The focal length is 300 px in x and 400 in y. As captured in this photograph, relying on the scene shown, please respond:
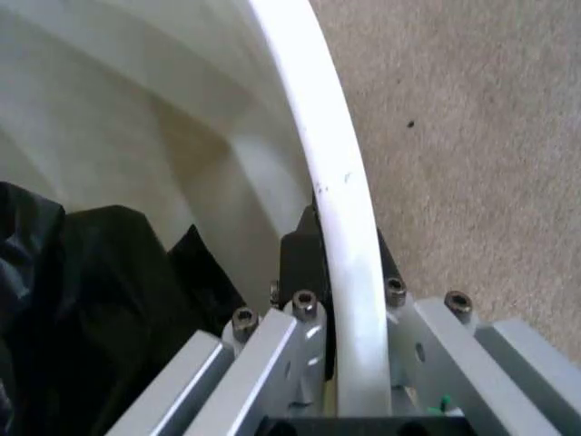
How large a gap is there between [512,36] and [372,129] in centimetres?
16.6

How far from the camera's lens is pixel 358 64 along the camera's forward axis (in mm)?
352

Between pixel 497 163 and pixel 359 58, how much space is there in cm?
17.8

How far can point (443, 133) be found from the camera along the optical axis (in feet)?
1.091

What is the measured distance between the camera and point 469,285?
1.051 feet

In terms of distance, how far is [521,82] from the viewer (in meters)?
0.318

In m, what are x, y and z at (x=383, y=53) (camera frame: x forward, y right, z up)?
(0.347, 0.114, 0.148)

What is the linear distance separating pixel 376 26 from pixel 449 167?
15.1 centimetres

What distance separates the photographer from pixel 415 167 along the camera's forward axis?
337mm

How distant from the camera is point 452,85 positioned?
33.2 centimetres

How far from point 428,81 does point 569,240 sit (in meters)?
0.192

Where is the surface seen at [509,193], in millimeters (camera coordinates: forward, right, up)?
(316, 242, 21)

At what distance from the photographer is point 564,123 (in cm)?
30.8

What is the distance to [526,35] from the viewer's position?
31.7 centimetres

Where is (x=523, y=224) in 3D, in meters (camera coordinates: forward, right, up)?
(0.312, 0.254, -0.004)

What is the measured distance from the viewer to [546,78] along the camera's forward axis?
12.31 inches

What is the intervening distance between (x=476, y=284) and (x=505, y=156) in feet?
0.361

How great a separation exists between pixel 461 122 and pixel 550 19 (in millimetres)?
118
